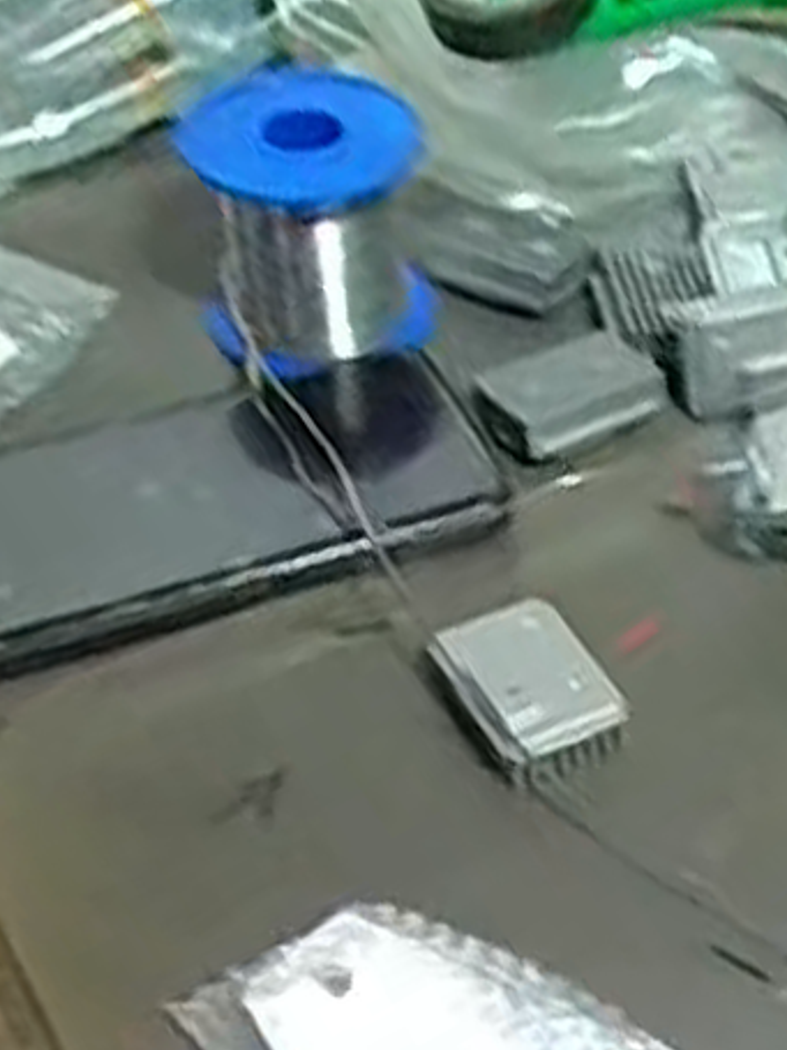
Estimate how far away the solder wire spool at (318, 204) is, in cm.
50.1
